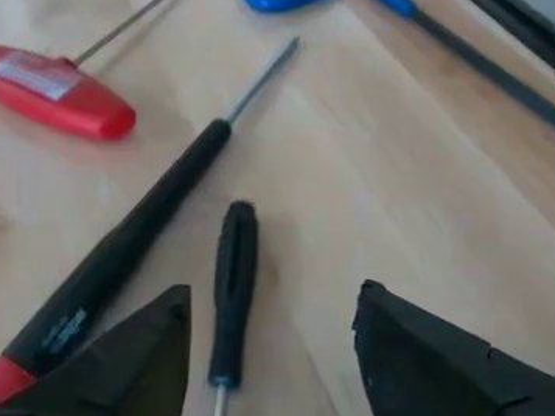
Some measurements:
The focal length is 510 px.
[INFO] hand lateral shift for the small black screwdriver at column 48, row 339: left: 6 centimetres
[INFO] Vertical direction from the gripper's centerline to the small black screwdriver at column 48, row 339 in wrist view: down
